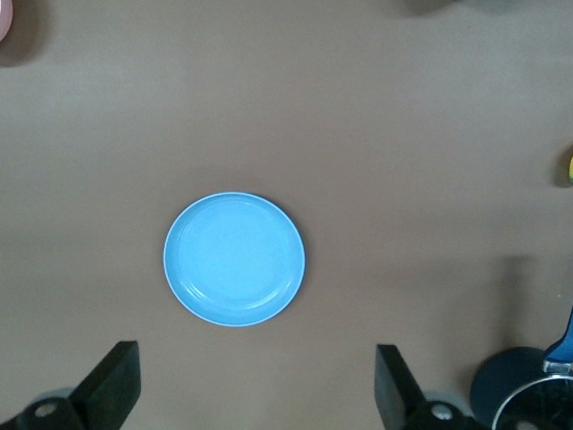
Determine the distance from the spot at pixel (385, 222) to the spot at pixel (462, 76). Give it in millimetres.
Roughly 222 mm.
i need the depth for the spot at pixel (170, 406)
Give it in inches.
Roughly 25.1 in.
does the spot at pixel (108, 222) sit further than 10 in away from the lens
Yes.
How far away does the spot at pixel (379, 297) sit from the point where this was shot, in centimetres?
Roughly 59.5 cm.
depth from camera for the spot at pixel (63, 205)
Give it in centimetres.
Roughly 57.5 cm.
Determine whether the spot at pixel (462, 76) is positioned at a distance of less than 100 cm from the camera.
Yes.
